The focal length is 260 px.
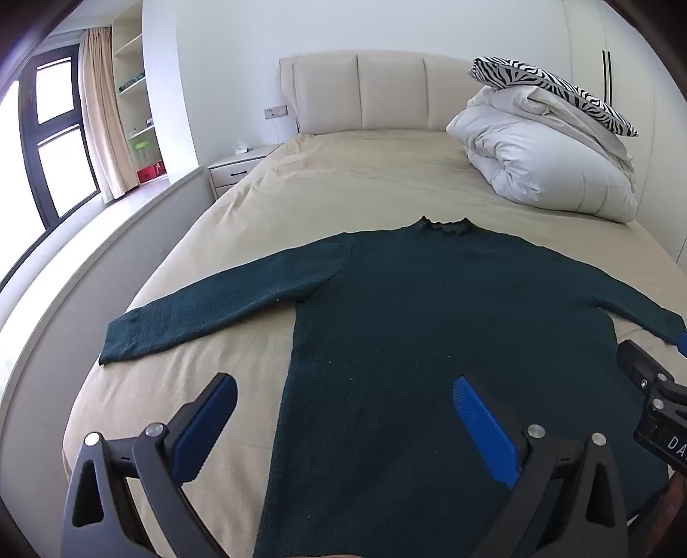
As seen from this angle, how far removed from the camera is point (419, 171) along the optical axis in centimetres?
74.7

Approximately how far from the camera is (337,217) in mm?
500

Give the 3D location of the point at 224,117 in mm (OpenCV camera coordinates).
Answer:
(-958, -1435, 1568)

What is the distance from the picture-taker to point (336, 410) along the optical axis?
8.52 inches

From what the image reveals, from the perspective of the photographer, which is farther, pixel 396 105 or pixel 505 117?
pixel 396 105

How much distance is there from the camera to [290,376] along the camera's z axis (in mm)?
246

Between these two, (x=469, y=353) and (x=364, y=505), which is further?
(x=469, y=353)

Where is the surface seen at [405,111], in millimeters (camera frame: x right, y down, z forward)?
(393, -1189, 1342)

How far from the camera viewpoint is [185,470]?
0.197 feet

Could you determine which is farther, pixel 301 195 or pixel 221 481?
pixel 301 195

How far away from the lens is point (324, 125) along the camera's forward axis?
147.6cm

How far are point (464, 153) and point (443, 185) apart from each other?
21.75 inches

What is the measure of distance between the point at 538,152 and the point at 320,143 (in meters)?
1.109

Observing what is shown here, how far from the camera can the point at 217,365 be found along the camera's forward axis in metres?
0.261

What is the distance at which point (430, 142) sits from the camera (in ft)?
3.822

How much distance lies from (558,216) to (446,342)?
1.873 ft

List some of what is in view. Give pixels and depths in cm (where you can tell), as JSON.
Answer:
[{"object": "nightstand", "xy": [241, 165], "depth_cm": 152.6}, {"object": "zebra-print pillow", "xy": [554, 90]}, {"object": "beige bed", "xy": [344, 180], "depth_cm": 67.5}, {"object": "folded white duvet", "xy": [545, 159], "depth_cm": 43.0}, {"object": "dark green long-sleeved sweater", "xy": [408, 309], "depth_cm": 30.2}, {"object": "padded headboard", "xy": [374, 90], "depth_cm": 128.9}]

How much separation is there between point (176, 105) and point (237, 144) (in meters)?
0.657
